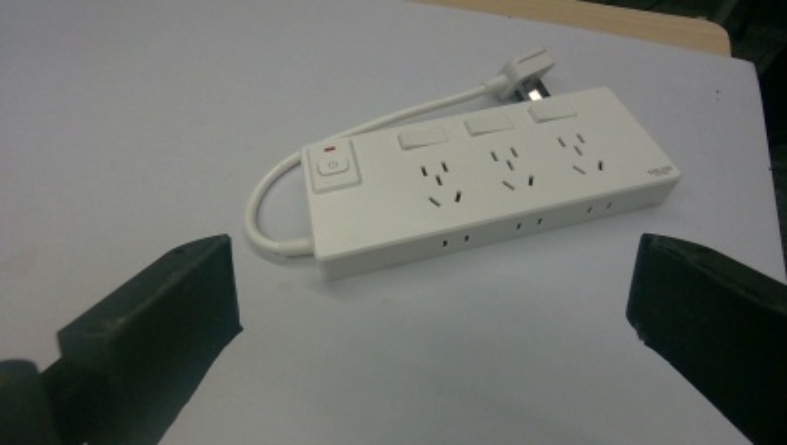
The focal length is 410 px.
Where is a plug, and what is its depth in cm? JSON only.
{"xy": [516, 78], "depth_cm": 27.9}
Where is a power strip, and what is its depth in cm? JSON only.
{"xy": [427, 190], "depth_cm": 23.2}
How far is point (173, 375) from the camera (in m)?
0.07
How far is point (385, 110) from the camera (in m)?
0.31
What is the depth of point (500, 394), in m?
0.19
